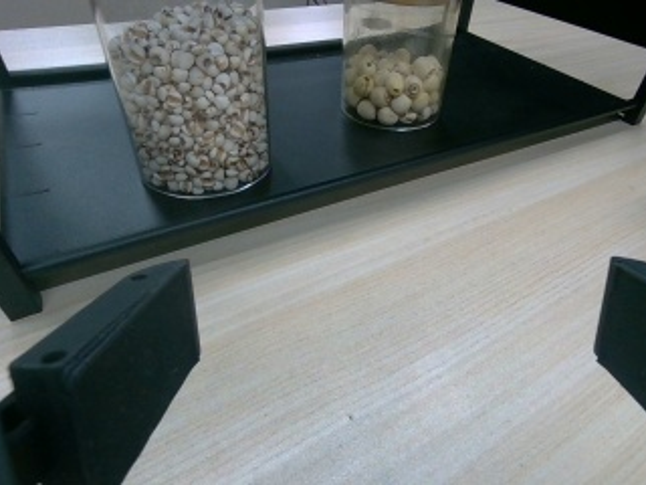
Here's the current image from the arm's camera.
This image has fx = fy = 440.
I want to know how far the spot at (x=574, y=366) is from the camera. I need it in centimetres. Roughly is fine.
Around 17 cm.
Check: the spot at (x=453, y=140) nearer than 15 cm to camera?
No
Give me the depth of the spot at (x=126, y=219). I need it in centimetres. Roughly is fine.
The depth is 22 cm.
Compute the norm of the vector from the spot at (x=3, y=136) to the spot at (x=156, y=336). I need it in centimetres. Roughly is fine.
26 cm or so.
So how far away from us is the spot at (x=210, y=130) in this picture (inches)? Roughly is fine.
The spot at (x=210, y=130) sits about 8 in away.
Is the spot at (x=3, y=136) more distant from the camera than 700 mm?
No
